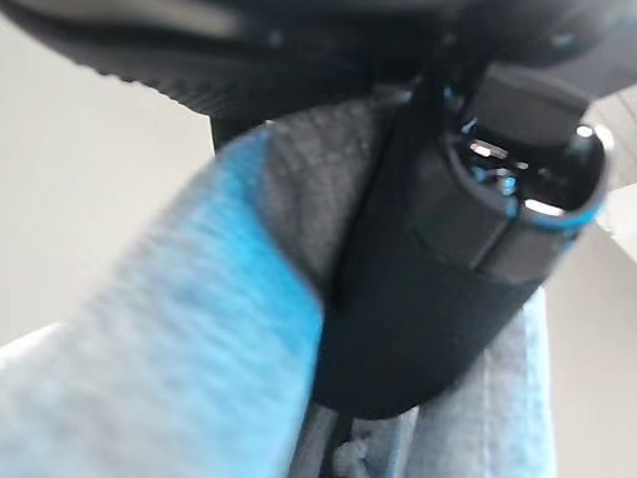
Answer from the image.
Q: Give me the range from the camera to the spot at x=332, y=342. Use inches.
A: Roughly 2.6 inches
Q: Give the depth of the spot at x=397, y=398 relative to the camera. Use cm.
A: Roughly 6.8 centimeters
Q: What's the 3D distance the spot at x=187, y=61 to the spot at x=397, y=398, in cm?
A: Roughly 6.5 centimeters
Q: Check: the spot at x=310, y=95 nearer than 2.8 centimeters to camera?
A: No
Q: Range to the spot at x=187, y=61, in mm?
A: Roughly 57 millimeters
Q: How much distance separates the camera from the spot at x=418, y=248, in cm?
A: Roughly 5.3 centimeters
